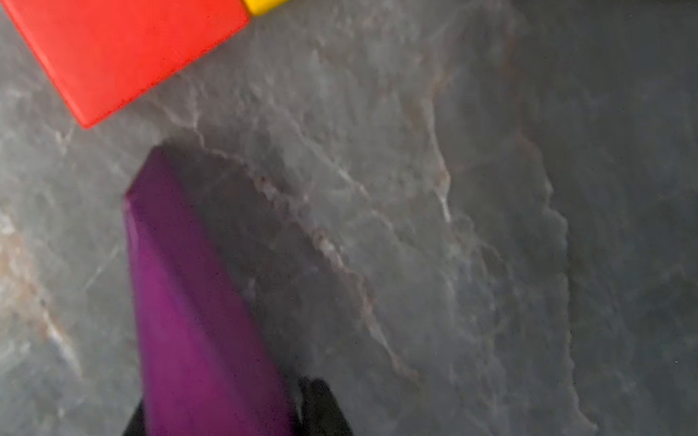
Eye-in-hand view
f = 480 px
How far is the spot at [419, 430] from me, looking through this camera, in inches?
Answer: 4.7 inches
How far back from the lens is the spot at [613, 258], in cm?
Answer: 12.2 centimetres
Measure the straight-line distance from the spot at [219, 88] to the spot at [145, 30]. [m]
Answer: 0.021 metres
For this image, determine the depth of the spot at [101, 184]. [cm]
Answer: 7.9 centimetres
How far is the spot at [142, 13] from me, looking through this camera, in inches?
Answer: 2.4 inches
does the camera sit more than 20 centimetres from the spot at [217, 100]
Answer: no
